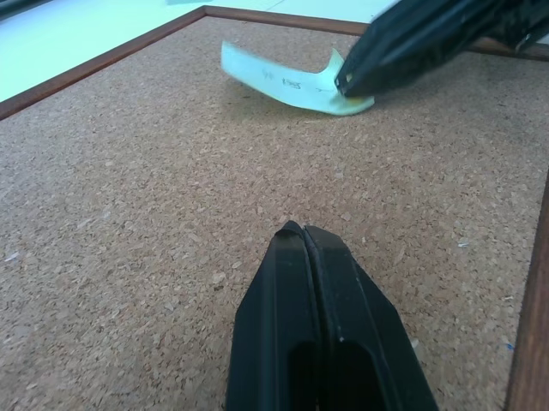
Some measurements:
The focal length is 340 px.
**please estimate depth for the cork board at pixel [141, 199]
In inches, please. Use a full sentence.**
From the lens, the cork board at pixel [141, 199] is about 5.2 inches away.

